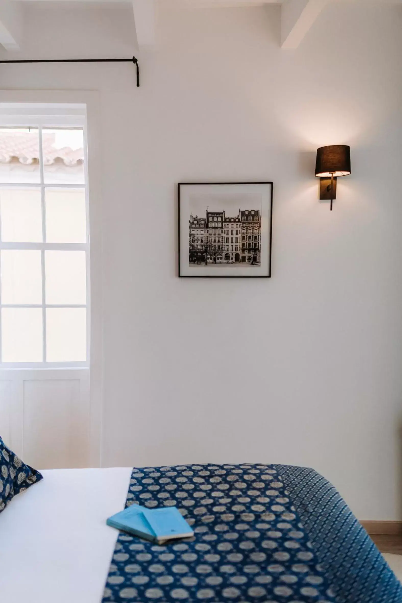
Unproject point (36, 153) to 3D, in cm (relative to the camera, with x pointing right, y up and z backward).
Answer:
(-98, 89, -256)

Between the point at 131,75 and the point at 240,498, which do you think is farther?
the point at 131,75

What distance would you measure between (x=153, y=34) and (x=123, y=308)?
147cm

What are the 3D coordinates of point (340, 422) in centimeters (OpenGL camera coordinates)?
(81, -71, -249)

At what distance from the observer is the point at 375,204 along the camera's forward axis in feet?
8.01

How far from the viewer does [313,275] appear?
8.08 feet

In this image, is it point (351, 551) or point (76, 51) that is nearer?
point (351, 551)

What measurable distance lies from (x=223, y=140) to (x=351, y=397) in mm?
1648

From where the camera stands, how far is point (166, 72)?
7.80 ft

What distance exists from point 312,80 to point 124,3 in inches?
43.2

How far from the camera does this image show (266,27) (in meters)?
2.35

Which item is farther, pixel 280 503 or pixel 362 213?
pixel 362 213

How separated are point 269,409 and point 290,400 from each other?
0.43 ft

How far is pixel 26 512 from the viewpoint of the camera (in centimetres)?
139

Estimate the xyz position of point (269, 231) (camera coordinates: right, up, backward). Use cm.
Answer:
(39, 40, -244)

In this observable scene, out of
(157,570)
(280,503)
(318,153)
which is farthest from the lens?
(318,153)

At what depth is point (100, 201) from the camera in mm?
2418

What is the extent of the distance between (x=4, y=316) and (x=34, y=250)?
0.44m

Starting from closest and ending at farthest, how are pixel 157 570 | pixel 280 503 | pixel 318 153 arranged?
pixel 157 570 → pixel 280 503 → pixel 318 153

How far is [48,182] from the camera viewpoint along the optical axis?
8.40 feet

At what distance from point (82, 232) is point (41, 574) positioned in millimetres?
1896

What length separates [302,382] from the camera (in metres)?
2.48

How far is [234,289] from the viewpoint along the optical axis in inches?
96.9
